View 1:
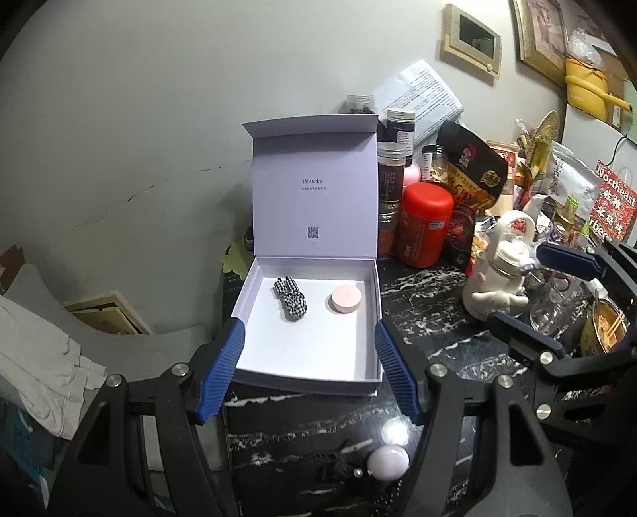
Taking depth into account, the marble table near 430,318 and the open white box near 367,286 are 131 millimeters apart.
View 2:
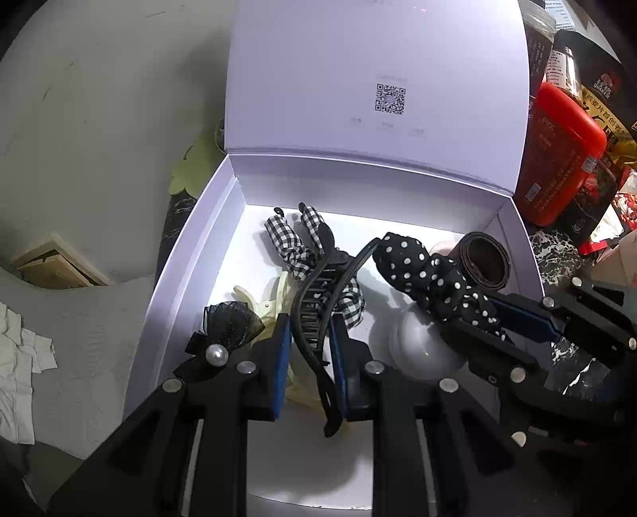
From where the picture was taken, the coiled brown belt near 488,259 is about 124 millimeters away.
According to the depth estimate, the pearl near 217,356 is 107 millimeters from the camera.
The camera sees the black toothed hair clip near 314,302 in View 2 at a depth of 132 millimeters.
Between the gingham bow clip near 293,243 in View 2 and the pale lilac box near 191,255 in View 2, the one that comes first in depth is the pale lilac box.
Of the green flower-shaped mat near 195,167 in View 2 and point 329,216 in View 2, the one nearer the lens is point 329,216 in View 2.
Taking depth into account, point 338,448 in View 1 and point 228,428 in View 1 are 155 millimeters apart.
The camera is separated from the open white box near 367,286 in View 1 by 444 millimeters.
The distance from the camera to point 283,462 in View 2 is 107 millimeters.
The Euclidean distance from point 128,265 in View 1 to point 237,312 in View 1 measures 468 millimeters.
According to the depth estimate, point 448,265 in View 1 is 469 millimeters from the camera.
